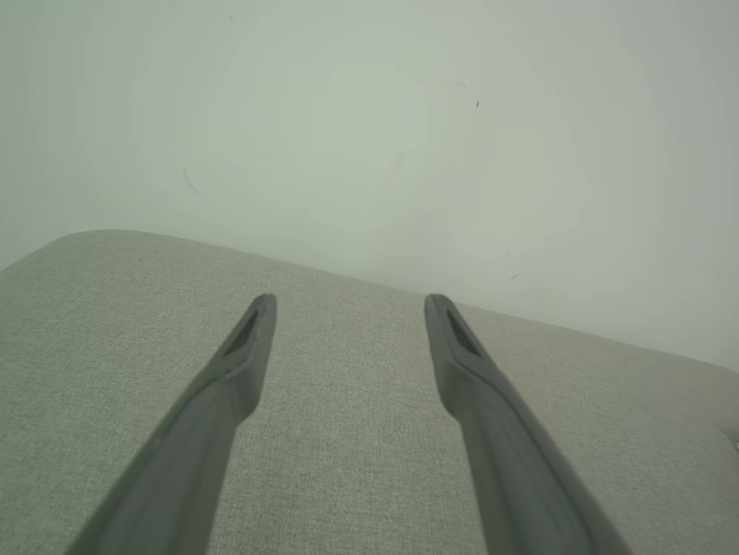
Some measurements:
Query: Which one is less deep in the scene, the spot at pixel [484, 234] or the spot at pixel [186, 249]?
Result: spot at pixel [186, 249]
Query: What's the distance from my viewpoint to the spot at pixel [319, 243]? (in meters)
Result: 0.629
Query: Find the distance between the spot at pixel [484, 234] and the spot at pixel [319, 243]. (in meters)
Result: 0.276
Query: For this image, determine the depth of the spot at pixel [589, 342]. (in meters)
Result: 0.523
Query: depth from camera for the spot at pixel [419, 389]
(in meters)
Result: 0.322
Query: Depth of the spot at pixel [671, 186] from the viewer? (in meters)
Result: 0.611
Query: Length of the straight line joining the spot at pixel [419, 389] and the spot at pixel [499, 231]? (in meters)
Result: 0.397
